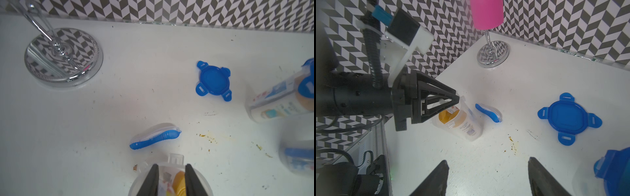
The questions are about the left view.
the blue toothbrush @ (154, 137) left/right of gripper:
left
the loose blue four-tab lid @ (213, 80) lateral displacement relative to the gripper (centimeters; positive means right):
+12.8
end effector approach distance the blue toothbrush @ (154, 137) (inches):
4.5
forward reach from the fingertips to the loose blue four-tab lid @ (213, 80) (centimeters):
23.6
